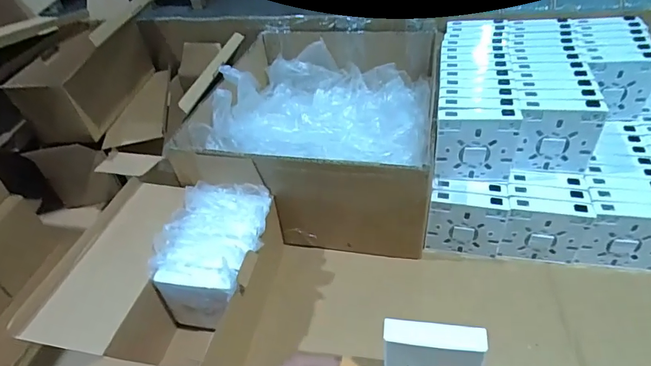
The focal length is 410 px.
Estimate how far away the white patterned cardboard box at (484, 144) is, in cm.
47.4
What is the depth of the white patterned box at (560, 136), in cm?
47.4
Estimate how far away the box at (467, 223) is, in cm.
50.0
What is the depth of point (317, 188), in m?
0.534
